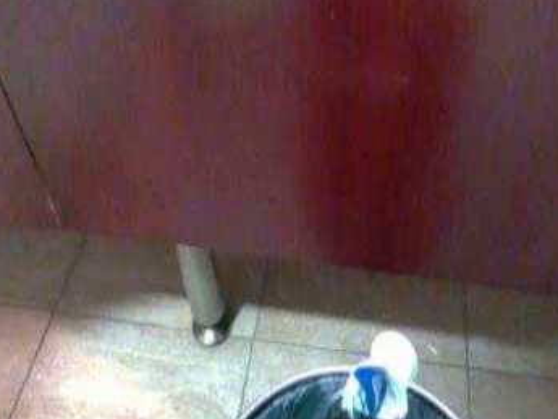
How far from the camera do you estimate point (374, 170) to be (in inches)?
18.29

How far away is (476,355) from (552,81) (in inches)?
15.16

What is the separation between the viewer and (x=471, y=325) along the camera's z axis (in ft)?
2.35

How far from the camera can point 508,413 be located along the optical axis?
644 mm

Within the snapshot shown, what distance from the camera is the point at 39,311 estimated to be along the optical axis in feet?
2.61

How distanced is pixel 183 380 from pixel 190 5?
16.61 inches

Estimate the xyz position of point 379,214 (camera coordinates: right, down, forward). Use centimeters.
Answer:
(9.5, 0.4, 49.2)

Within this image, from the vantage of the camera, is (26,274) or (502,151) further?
(26,274)

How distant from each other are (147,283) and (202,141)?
368 millimetres

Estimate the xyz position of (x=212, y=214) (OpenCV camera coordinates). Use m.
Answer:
(-0.065, 0.005, 0.539)

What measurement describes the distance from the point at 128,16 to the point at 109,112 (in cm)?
8.4

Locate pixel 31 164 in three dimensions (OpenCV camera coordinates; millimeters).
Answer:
(-244, -32, 548)

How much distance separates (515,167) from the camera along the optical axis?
430 mm

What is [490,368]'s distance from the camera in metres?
0.68

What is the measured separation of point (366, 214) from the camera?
49.5 centimetres

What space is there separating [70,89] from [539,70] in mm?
388

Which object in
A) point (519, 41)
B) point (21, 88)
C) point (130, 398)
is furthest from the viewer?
point (130, 398)

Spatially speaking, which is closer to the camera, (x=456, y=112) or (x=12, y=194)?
(x=456, y=112)

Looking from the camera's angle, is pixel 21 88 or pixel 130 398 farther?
pixel 130 398

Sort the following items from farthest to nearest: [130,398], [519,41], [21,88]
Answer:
[130,398], [21,88], [519,41]

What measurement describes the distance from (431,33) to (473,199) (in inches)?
5.29

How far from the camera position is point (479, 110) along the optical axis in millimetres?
407

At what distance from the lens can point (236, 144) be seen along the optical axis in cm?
47.9
